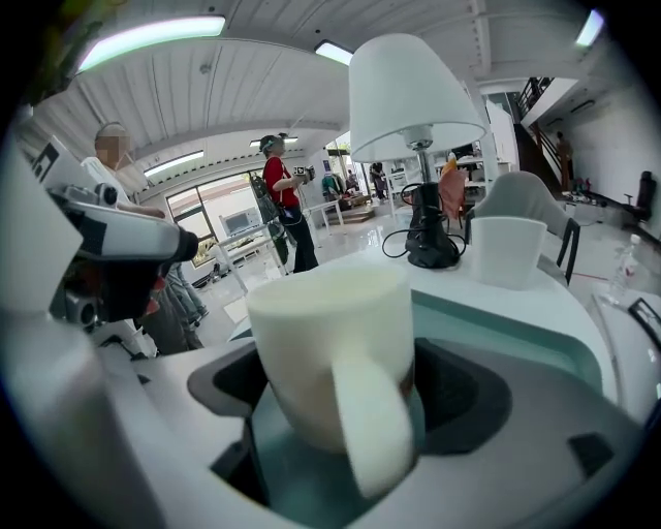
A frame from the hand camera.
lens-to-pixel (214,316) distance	1.78 m
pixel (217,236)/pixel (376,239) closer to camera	Pixel (376,239)
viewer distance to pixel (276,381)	0.06 m
